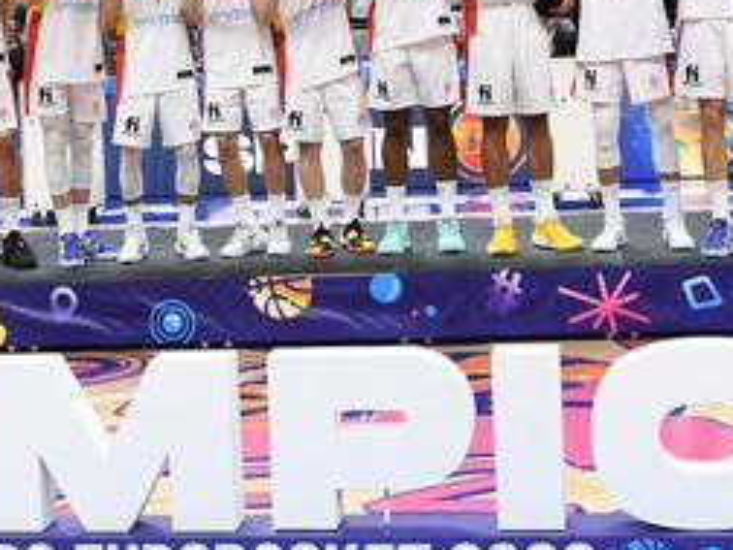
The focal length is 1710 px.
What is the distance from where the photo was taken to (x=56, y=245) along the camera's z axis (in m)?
9.12

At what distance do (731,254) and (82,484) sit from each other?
3963mm

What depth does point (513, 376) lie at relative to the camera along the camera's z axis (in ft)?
14.4

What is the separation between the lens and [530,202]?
425 inches

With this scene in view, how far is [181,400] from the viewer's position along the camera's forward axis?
4.45m

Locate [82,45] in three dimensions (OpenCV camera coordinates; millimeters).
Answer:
(-1366, -1106, 8168)

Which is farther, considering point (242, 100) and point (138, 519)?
point (242, 100)

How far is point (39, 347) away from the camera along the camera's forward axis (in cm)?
830

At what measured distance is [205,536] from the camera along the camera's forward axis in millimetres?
4534

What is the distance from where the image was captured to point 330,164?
12212mm

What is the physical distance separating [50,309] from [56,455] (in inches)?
144

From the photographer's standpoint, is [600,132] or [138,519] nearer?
[138,519]

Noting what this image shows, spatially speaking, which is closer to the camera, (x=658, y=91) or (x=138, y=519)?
(x=138, y=519)

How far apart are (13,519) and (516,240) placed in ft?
14.0

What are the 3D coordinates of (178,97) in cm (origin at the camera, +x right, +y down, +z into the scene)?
(-91, -86, 821)

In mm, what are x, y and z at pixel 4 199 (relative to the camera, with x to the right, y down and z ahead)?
(-1778, -373, 8395)

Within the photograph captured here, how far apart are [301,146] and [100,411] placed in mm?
1937

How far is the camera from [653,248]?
8.00 metres

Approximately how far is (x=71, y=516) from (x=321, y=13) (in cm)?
372

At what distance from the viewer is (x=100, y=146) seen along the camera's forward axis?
1214 cm

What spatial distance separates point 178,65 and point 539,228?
1.91 meters
